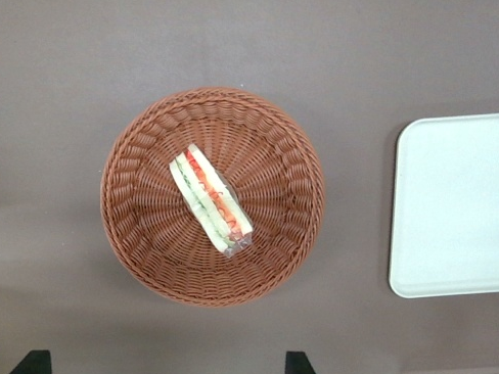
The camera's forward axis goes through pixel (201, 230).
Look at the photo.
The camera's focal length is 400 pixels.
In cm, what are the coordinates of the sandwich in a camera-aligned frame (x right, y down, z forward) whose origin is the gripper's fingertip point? (2.5, -8.8, 31.4)
